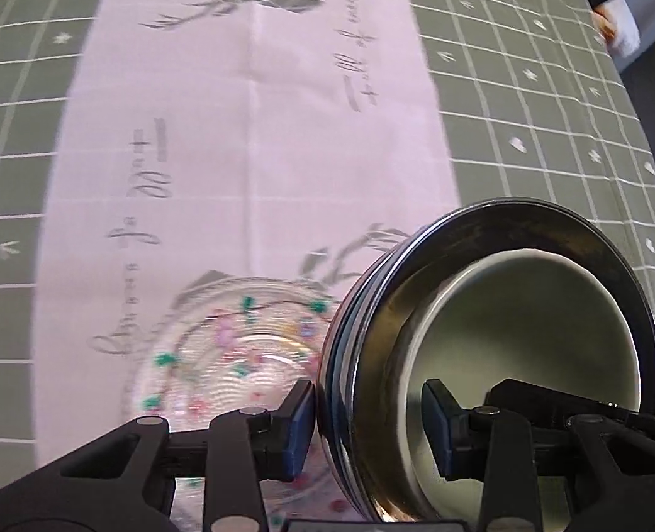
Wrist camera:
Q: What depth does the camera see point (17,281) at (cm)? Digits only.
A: 25.2
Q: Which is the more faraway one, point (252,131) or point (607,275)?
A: point (252,131)
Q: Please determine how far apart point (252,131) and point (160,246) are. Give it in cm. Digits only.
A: 10.7
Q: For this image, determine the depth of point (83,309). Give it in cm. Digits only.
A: 25.8
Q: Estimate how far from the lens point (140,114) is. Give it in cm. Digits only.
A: 30.8
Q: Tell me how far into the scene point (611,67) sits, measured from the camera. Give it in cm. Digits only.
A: 47.3
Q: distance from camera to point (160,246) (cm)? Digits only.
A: 28.2
